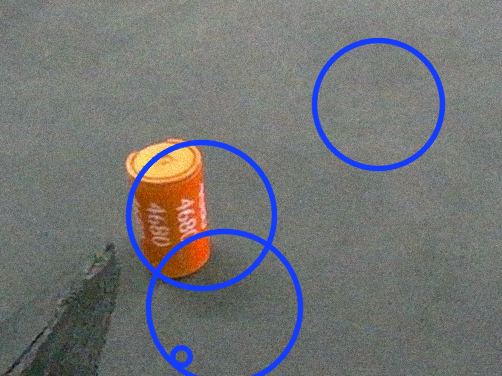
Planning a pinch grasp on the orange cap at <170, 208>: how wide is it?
roughly 4.3 centimetres
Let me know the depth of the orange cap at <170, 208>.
roughly 36.8 centimetres
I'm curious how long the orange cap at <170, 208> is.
roughly 8.9 centimetres
